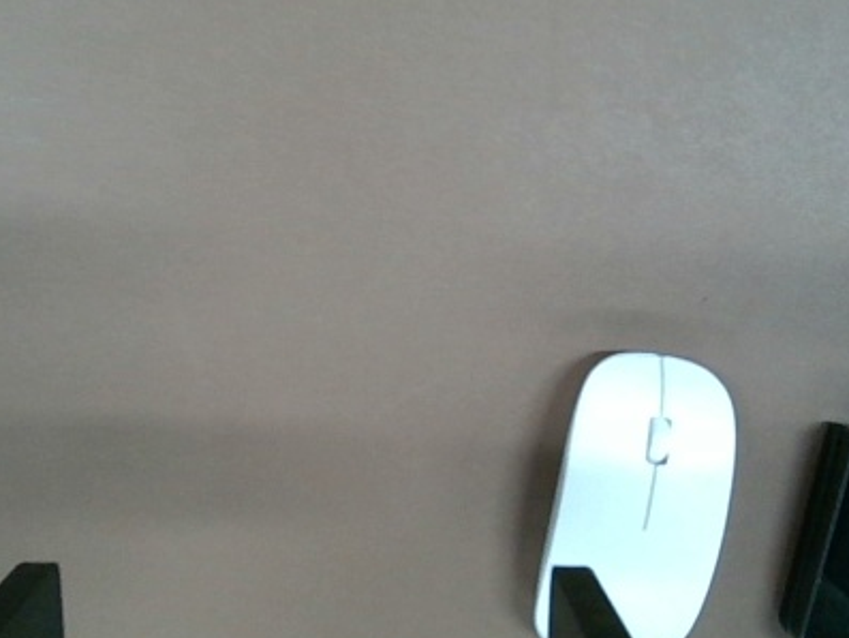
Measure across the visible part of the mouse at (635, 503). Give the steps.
Actual size ~ 5.8 cm
Opposite edges: (557, 488), (725, 522)
Size in the image = sqrt((725 - 557)**2 + (522 - 488)**2) = 171 px
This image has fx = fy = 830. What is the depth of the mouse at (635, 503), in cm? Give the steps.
Distance from the camera = focal length * actual size / size in the image = 830 * 5.8 / 171 = 28.2 cm
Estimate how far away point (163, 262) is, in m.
0.28
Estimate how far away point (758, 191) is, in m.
0.28
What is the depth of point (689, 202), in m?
0.28
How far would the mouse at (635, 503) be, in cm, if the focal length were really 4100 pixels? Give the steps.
Distance from the camera = focal length * actual size / size in the image = 4100 * 5.8 / 171 = 139.1 cm
